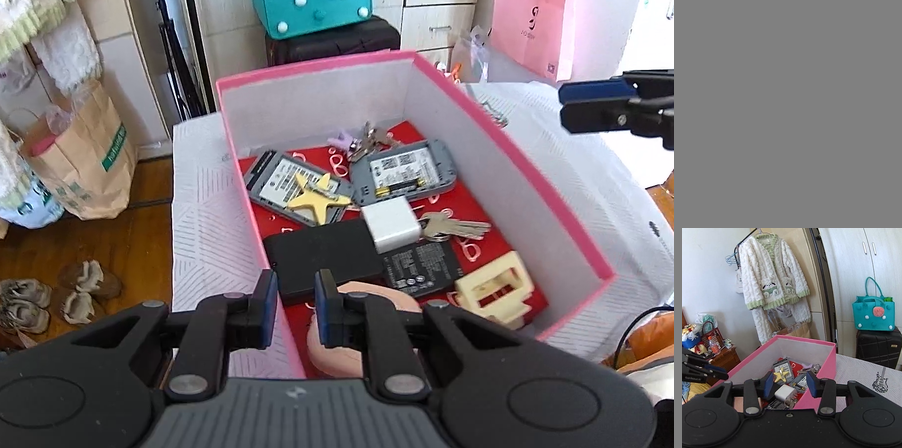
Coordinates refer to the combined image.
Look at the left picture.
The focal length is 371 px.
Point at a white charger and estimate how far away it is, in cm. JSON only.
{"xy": [389, 224], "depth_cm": 30.3}
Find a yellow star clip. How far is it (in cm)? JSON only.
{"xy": [320, 198], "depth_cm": 33.3}
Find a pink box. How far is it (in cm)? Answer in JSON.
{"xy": [517, 155], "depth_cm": 24.9}
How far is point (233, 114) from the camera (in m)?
0.348
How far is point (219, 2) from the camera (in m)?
0.940
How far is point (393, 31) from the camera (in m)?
0.949
